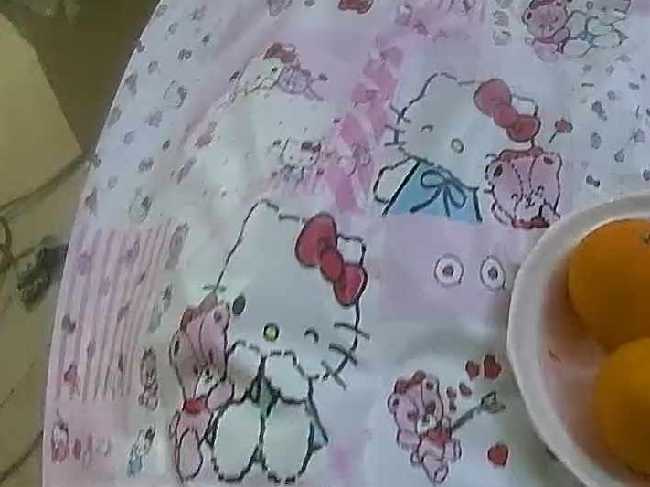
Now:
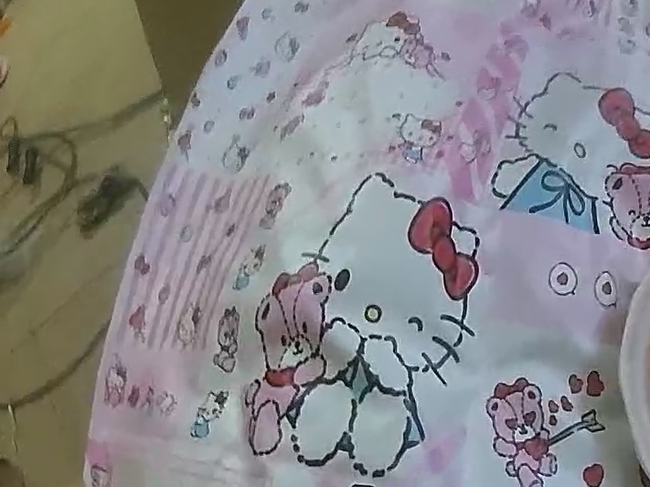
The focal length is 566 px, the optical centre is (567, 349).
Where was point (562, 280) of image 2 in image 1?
[448, 271]
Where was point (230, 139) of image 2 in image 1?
[133, 191]
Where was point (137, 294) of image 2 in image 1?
[68, 352]
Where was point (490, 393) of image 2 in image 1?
[390, 390]
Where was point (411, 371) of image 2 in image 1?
[311, 380]
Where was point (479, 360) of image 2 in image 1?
[376, 360]
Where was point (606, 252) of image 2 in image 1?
[490, 238]
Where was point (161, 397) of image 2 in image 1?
[99, 444]
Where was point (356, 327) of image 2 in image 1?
[257, 347]
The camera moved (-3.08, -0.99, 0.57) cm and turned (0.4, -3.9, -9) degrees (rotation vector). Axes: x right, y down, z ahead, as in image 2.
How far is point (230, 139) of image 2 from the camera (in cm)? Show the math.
Match in image 1: (133, 191)
Lens distortion: too large to triangulate
Depth ~ 26.8 cm
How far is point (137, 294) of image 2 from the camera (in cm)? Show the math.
Match in image 1: (68, 352)
Lens distortion: too large to triangulate
Depth ~ 23.3 cm
